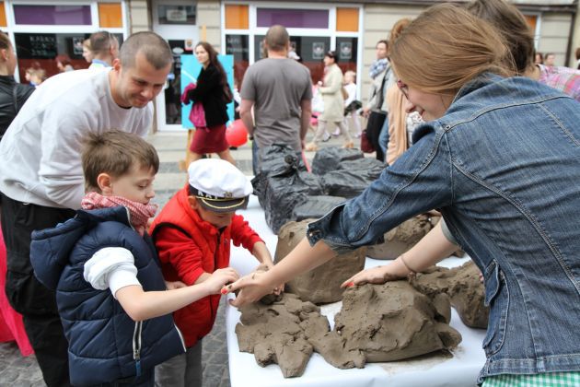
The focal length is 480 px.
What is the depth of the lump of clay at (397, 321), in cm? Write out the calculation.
Edge pixels: (334, 328), (449, 315)
Actual size ≈ 34.7 cm
Size in the image = √((449 - 334)² + (328 - 315)²) = 116 px
Depth = focal length · actual size / size in the image = 480 · 34.7 / 116 = 143.6 cm
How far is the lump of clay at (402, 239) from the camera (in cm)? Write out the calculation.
Edge pixels: (371, 258), (435, 216)
Actual size ≈ 33.1 cm
Size in the image = √((435 - 371)² + (258 - 216)²) = 77 px
Depth = focal length · actual size / size in the image = 480 · 33.1 / 77 = 206.3 cm
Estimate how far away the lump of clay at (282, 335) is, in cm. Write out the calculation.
Edge pixels: (241, 309), (313, 352)
Actual size ≈ 26.3 cm
Size in the image = √((313 - 241)² + (352 - 309)²) = 84 px
Depth = focal length · actual size / size in the image = 480 · 26.3 / 84 = 150.3 cm
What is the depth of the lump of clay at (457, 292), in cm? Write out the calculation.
Edge pixels: (419, 273), (485, 329)
Actual size ≈ 29.4 cm
Size in the image = √((485 - 419)² + (329 - 273)²) = 87 px
Depth = focal length · actual size / size in the image = 480 · 29.4 / 87 = 162.2 cm
